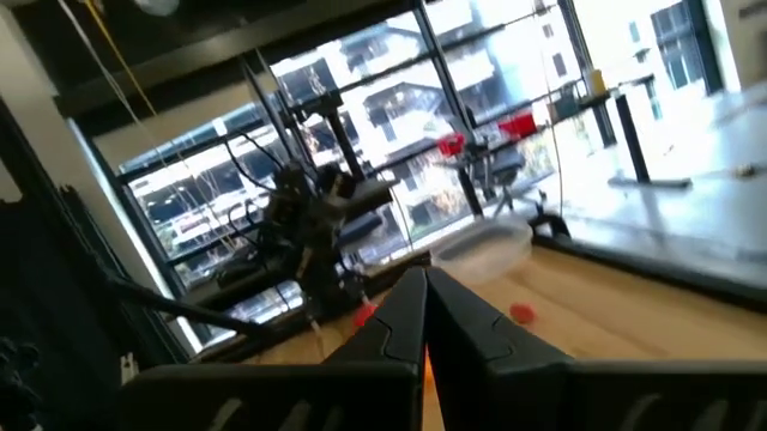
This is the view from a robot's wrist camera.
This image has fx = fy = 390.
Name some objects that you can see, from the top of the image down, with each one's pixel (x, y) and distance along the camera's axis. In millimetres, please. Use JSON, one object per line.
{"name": "red box", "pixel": [521, 126], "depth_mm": 2680}
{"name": "red box", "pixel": [452, 145], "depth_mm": 3010}
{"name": "black metal stand", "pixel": [642, 178], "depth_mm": 3201}
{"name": "black metal stand", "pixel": [464, 178], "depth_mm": 3041}
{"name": "clear plastic container", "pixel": [482, 252], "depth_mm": 763}
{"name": "red round object", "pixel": [524, 314], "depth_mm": 485}

